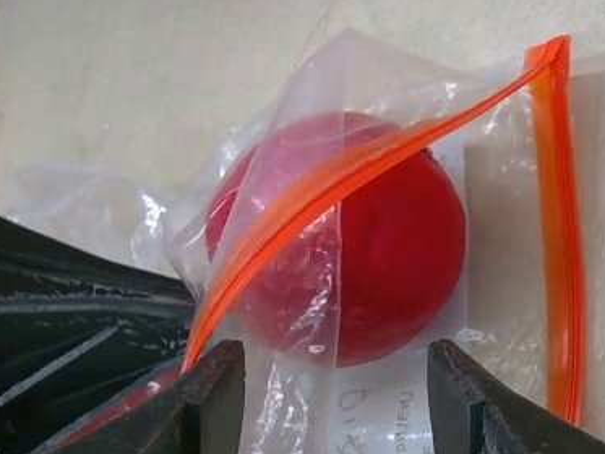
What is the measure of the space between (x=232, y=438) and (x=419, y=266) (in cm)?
6.8

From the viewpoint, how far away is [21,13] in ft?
1.43

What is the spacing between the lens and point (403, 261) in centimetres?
16.4

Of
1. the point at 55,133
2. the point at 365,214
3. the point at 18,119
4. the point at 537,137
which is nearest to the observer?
the point at 365,214

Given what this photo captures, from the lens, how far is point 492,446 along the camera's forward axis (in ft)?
0.28

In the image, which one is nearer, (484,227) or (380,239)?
(380,239)

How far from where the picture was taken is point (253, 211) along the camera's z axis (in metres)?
0.15

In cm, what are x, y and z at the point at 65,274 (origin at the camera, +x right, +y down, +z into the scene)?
(-6.4, 1.3, 17.6)

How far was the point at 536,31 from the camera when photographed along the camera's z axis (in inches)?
7.80

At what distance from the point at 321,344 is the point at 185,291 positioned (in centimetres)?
4.7

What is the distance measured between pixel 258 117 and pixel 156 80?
3.47 inches

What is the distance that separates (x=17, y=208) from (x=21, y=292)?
10.45 inches

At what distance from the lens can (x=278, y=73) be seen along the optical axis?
0.27 metres

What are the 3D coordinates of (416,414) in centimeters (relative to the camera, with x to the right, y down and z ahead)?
(3.7, 6.1, 20.3)

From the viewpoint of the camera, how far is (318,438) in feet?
0.67

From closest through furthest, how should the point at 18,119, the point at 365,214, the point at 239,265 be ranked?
the point at 239,265 → the point at 365,214 → the point at 18,119

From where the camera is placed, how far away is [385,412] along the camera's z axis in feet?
0.69

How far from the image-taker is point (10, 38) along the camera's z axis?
17.46 inches

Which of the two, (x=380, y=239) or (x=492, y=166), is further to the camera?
(x=492, y=166)

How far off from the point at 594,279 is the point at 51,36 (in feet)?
1.17

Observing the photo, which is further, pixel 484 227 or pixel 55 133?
pixel 55 133

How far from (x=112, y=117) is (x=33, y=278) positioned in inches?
7.67

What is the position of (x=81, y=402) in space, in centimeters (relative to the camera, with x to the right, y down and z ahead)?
(-6.6, 5.3, 19.1)
